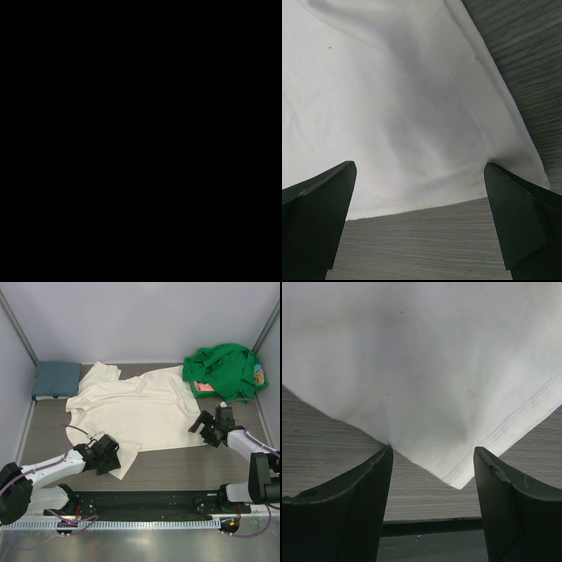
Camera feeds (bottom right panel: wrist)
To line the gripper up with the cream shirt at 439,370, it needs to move 0.003 meters right.
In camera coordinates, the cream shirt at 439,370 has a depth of 0.128 meters.
